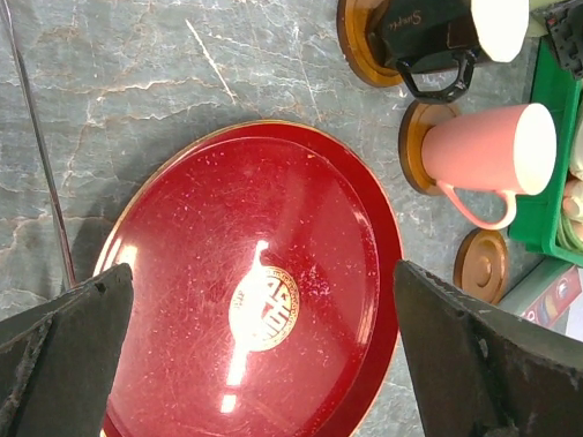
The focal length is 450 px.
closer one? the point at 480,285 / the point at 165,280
The point at 165,280.
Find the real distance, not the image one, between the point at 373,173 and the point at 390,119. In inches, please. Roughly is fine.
3 in.
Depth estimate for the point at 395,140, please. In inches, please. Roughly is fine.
18 in.
